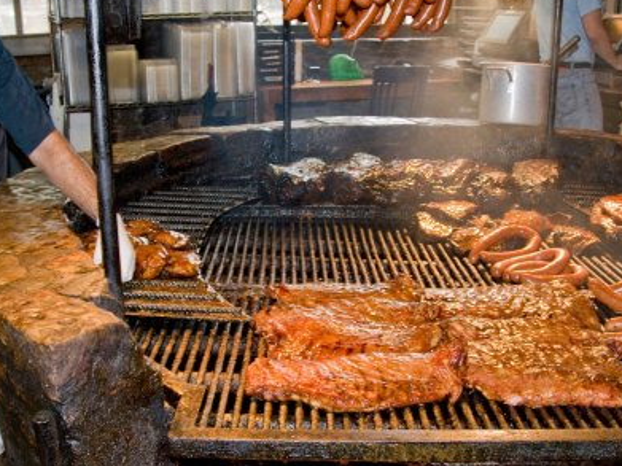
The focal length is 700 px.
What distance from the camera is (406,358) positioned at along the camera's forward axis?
3115 millimetres

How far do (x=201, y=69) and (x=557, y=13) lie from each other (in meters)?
4.77

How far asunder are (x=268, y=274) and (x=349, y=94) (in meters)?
7.92

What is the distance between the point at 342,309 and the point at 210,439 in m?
1.22

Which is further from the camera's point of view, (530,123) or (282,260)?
(530,123)

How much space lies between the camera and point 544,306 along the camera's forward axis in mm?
3692

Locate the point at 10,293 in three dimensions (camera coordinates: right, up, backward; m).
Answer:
(-1.18, -0.24, -2.69)

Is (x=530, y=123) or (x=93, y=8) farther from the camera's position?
(x=530, y=123)

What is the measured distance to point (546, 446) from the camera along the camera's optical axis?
2638 millimetres

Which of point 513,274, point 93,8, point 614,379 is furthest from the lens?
point 513,274

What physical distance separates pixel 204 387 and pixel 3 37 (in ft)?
36.7

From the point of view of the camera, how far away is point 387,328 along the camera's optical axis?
3.45m

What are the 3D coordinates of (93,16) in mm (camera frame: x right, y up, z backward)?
(-755, 750, -2366)

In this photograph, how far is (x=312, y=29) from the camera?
4.26 meters

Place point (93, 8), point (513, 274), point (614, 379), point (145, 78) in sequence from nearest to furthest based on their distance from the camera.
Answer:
point (93, 8), point (614, 379), point (513, 274), point (145, 78)

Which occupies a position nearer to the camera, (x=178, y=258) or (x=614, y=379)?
(x=614, y=379)

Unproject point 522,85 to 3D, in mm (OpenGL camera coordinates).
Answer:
(1891, 1326, -6298)

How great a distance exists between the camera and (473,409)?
297 centimetres

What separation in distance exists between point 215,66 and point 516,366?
6.93m

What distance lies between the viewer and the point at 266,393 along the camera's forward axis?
2889 millimetres

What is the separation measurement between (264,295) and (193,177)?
241cm

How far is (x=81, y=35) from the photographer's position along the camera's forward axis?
8.10 metres

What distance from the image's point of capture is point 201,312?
3.44 meters
